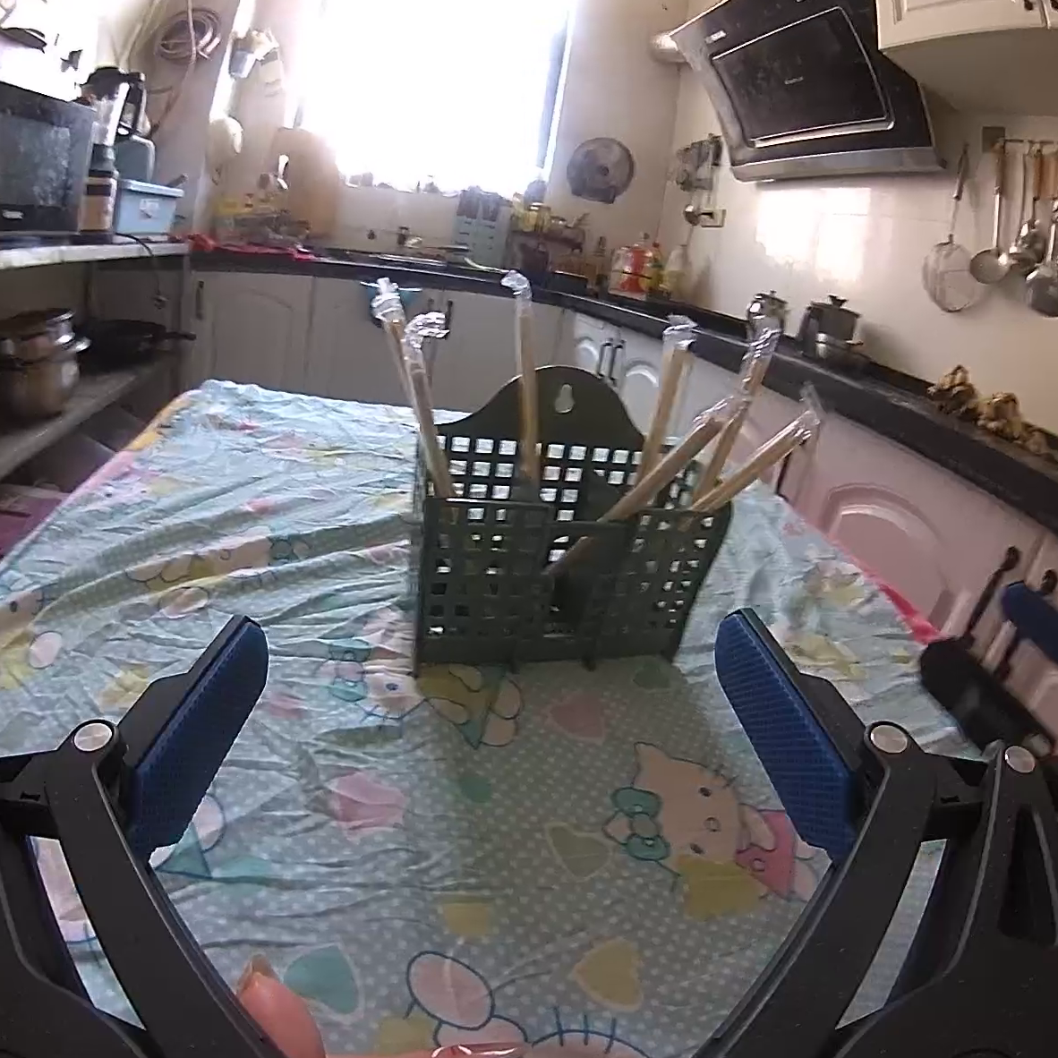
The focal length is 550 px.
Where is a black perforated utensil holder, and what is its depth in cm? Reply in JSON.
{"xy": [486, 600], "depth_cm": 28.5}
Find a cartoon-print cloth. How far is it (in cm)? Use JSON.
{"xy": [561, 858], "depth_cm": 18.8}
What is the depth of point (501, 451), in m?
0.333
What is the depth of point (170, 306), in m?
1.490
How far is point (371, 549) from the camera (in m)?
0.399
